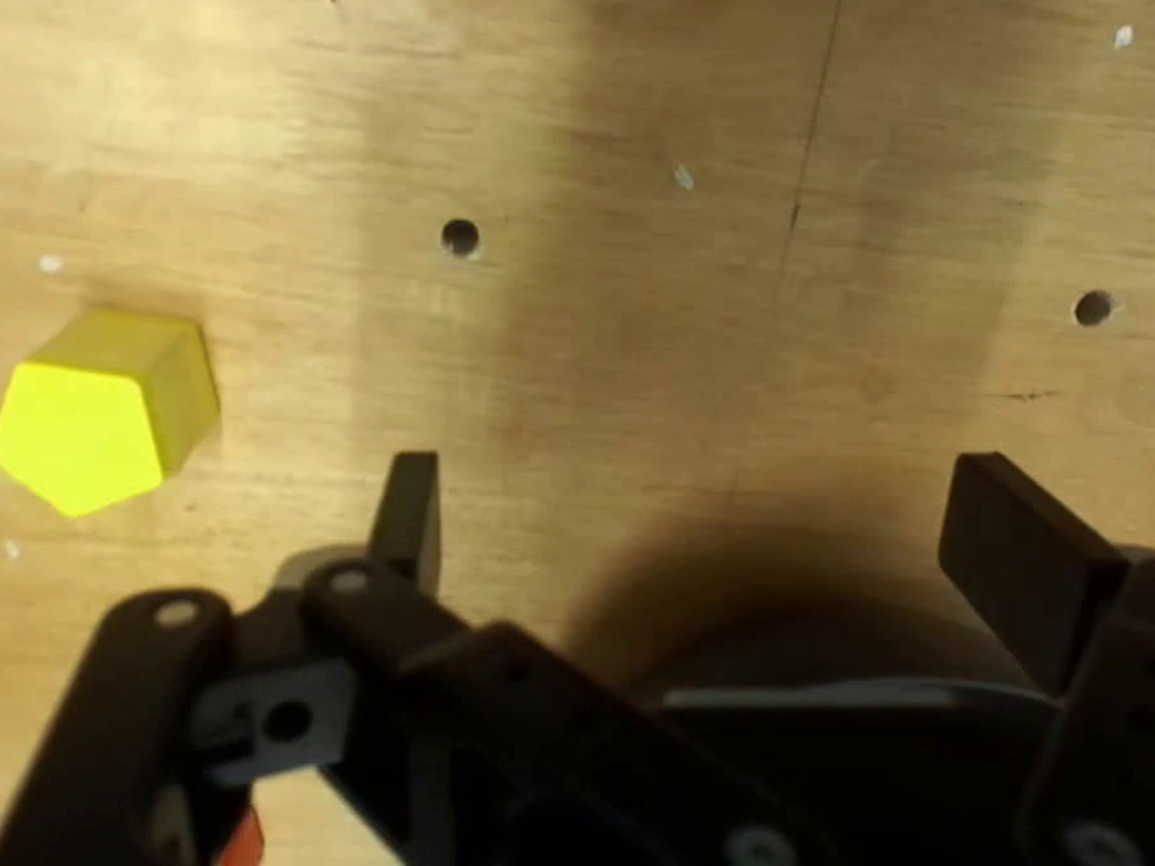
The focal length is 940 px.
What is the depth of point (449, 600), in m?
0.27
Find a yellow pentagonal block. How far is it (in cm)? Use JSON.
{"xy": [105, 418], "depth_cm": 20.7}
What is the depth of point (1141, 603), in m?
0.11
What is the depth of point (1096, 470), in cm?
25.3
